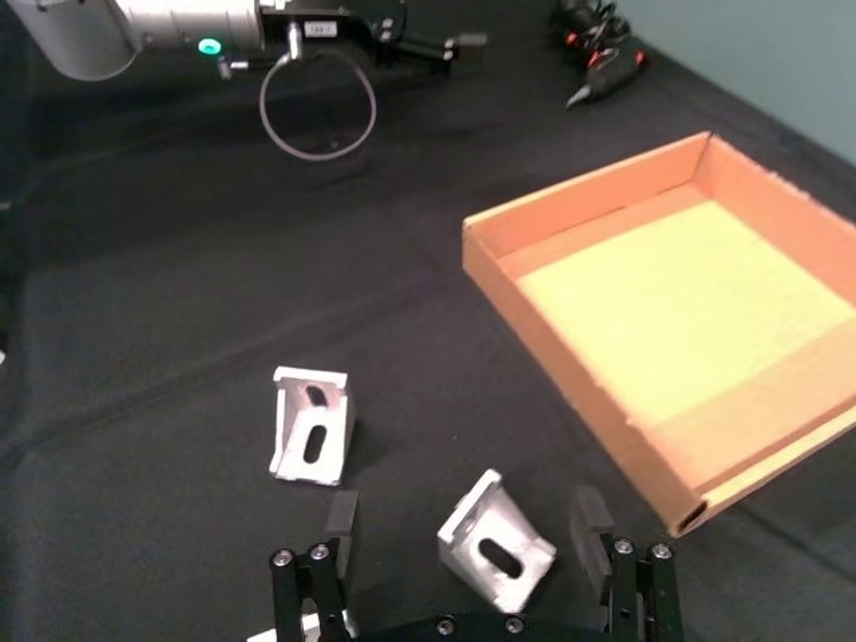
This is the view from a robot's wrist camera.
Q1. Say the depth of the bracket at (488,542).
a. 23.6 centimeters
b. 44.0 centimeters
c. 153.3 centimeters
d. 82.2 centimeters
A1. a

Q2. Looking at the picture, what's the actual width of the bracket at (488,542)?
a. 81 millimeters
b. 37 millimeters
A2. b

